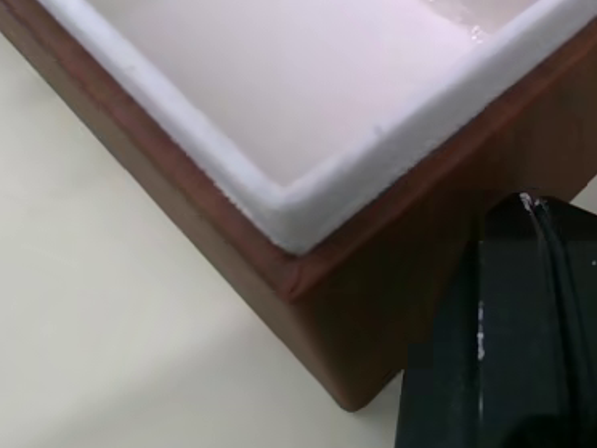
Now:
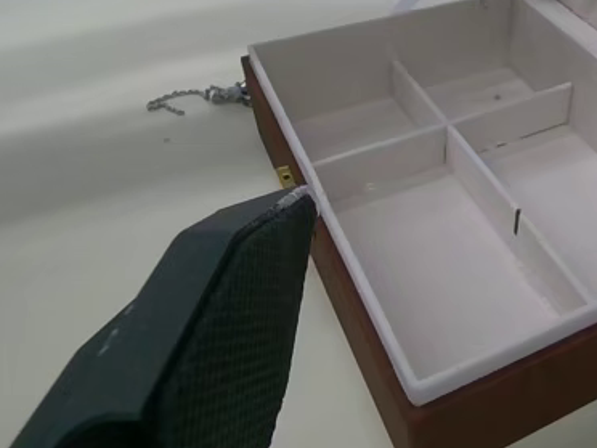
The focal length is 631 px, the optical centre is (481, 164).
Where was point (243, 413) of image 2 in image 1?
on the gripper
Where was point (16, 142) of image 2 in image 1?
out of view
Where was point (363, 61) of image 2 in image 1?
out of view
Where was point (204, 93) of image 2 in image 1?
out of view
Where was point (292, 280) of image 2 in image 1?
on the gripper
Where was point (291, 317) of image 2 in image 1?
on the gripper
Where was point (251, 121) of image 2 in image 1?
out of view
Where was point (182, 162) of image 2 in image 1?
out of view
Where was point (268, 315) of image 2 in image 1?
on the gripper
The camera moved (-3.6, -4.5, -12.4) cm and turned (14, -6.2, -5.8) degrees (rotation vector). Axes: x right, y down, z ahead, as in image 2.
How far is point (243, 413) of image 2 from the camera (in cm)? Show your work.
In image 1: it moves with the camera, so can't triangulate
Depth ≈ 7.2 cm
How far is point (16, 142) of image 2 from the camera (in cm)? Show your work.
In image 1: out of view, so can't triangulate
Depth ≈ 34.1 cm
